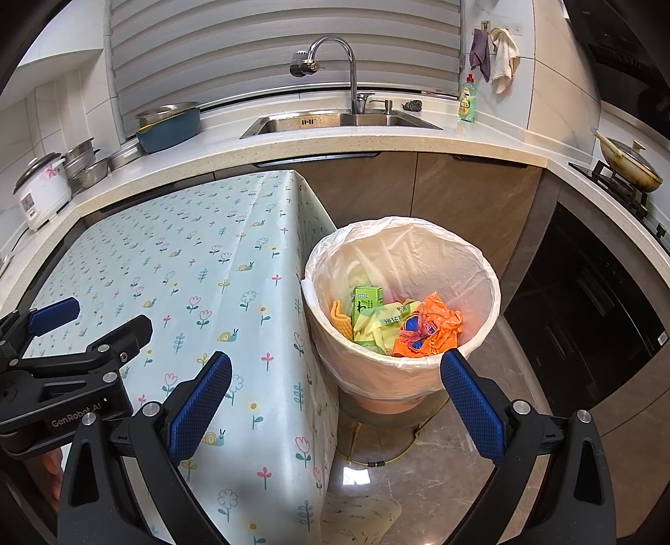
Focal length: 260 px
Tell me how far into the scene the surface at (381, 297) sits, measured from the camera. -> The surface at (381, 297) appears at a camera distance of 17.1in.
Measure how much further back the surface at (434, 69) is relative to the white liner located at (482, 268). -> The surface at (434, 69) sits deeper in the scene than the white liner located at (482, 268), by 21.0in.
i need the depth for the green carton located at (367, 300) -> In this image, the depth of the green carton located at (367, 300) is roughly 17.0in.
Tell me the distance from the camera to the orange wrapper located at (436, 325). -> The distance from the camera to the orange wrapper located at (436, 325) comes out to 15.1in.
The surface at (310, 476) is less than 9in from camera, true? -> Yes
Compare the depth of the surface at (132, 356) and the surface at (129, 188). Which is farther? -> Between the surface at (132, 356) and the surface at (129, 188), the one lying at greater depth is the surface at (129, 188).
